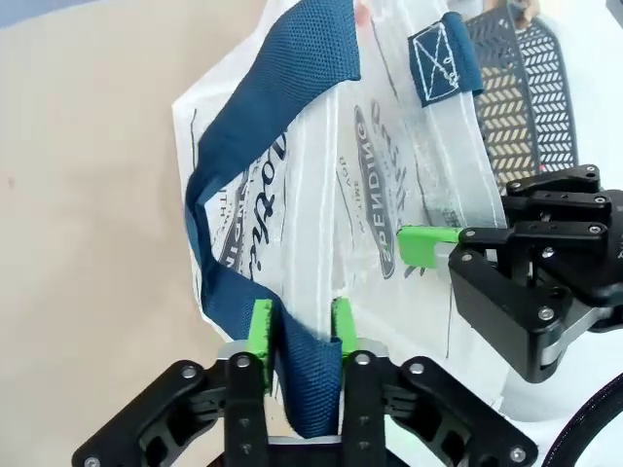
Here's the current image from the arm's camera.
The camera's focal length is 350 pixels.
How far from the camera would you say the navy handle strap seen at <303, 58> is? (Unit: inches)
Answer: Roughly 4.6 in
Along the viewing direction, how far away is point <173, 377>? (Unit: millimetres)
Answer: Roughly 98 mm
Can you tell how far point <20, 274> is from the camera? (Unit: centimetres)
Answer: Roughly 27.9 cm
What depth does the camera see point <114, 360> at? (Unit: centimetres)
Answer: Roughly 32.7 cm
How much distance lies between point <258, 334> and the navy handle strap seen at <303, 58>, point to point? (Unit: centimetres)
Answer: Roughly 10.2 cm
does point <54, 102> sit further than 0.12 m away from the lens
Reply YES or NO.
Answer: YES
